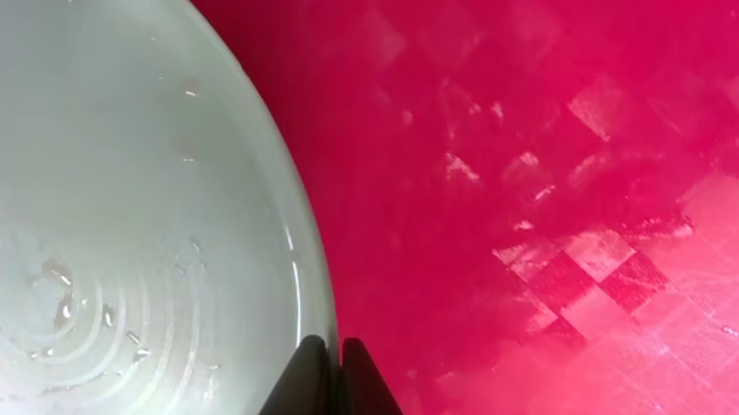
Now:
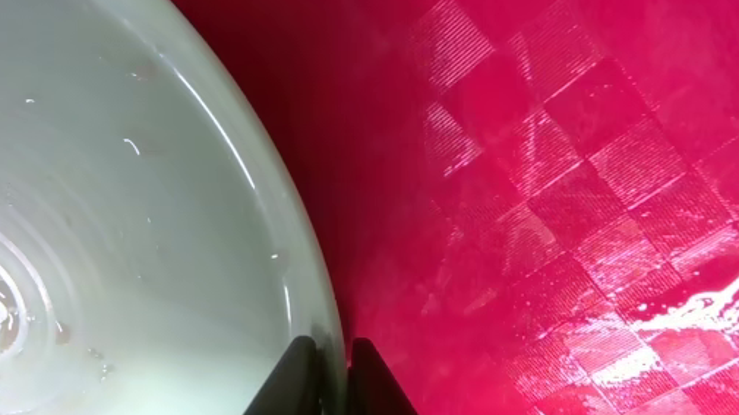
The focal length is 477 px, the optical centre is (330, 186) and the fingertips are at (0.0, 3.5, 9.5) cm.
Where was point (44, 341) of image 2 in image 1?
[92, 322]
